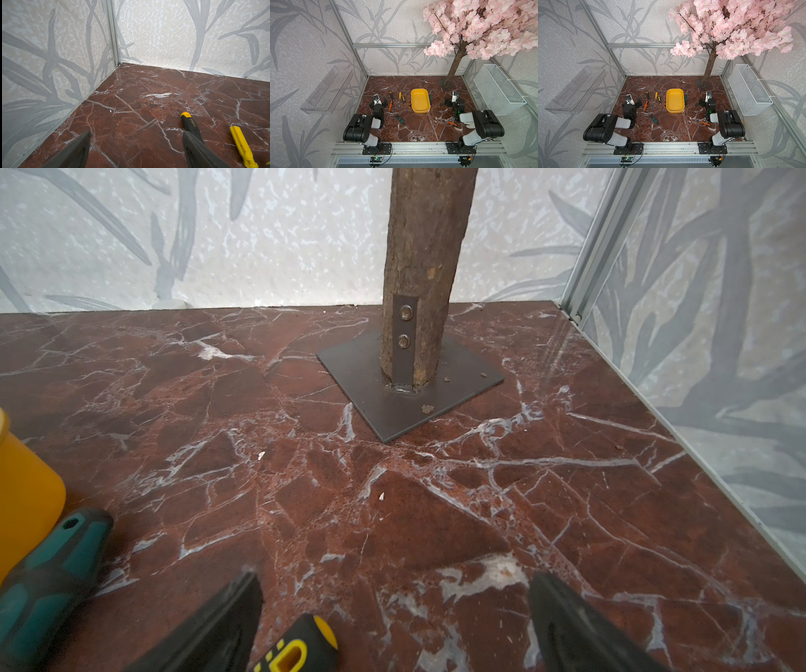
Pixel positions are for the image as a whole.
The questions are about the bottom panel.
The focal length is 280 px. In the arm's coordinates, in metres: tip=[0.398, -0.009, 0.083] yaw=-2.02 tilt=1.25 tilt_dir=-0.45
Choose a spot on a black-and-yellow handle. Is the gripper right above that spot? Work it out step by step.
Black-and-yellow handle: at (300, 648)
Going straight down, the gripper lands at: (396, 636)
Gap right in the image ≈ -0.042 m
Gap up in the image ≈ -0.009 m
Image right, in the arm's axes = (cos(yaw), sin(yaw)) = (cos(-2.02), sin(-2.02)) = (-0.434, -0.901)
Image up, in the arm's axes = (-sin(yaw), cos(yaw)) = (0.901, -0.434)
Move = gap right × image right + gap up × image up = -0.042 × (-0.434, -0.901) + (-0.009) × (0.901, -0.434) = (0.010, 0.042) m
Goal = tip + move = (0.398, -0.009) + (0.010, 0.042) = (0.408, 0.033) m
Length of the move = √(0.010² + 0.042²) = 0.043 m
Lined up (within 0.02 m)? 0.043 ≥ 0.02, so no
